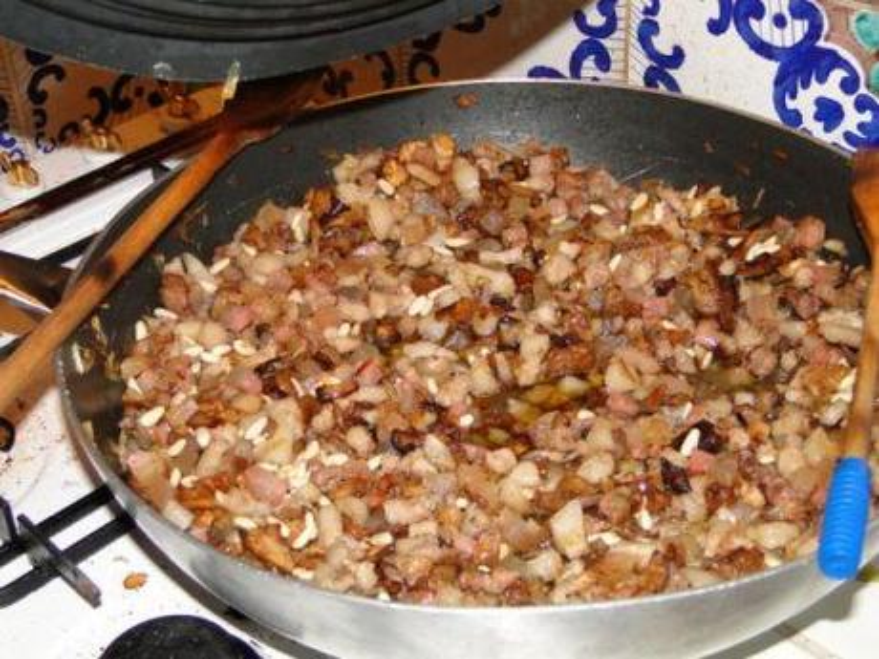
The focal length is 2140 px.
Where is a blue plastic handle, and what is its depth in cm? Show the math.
Pixel: (845, 520)
Opposite edges: (836, 577), (855, 459)
Size in pixels = √((855 - 836)² + (577 - 459)²) = 120 px
Real size ≈ 3.8 cm
Distance = focal length × real size / size in pixels = 2140 × 3.8 / 120 = 67.8 cm
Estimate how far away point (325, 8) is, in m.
0.746
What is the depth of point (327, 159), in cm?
93.2
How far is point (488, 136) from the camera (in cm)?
94.7
